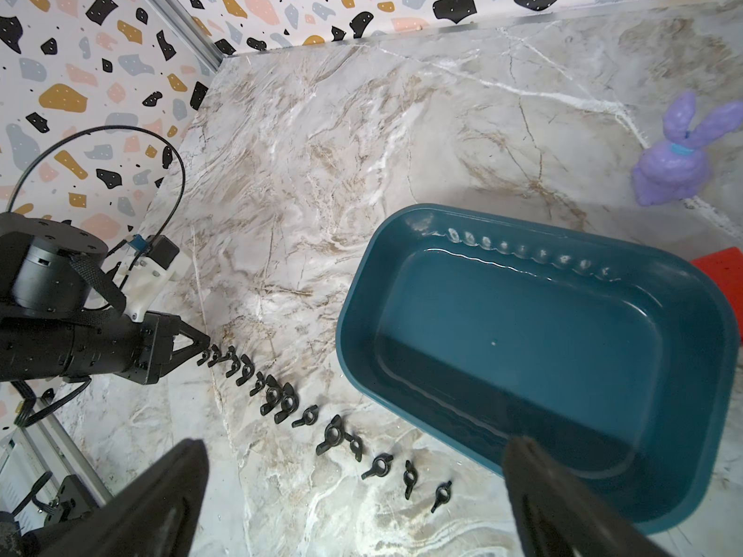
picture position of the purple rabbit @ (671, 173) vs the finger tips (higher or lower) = higher
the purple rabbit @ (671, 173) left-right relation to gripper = right
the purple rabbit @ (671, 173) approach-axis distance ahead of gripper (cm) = 17.5
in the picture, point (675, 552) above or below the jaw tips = below
